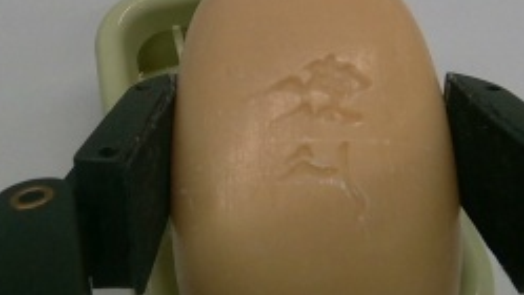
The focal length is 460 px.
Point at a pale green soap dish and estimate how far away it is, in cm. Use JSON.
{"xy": [144, 26], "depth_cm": 14.6}
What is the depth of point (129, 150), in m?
0.07
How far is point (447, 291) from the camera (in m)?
0.08
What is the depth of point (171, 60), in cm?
16.0
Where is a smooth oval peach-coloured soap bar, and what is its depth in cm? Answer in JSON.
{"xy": [316, 234], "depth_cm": 7.3}
